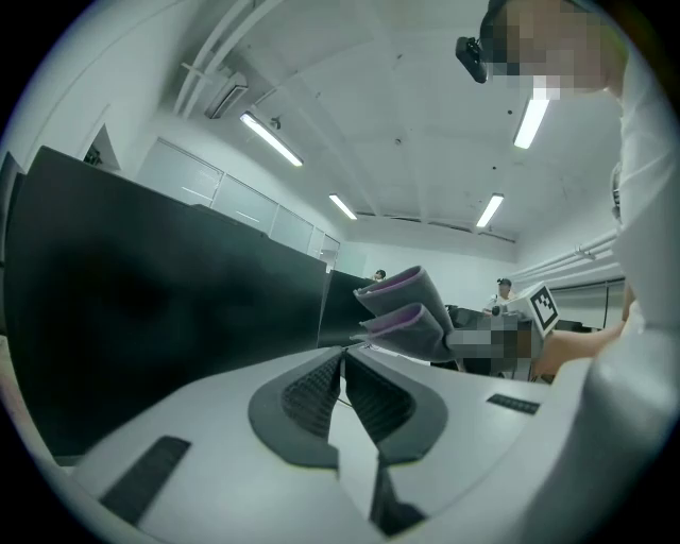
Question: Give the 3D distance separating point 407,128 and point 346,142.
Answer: 1.1 meters

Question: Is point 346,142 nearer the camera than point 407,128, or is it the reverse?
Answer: point 407,128

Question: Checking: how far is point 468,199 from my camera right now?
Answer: 2.8 meters

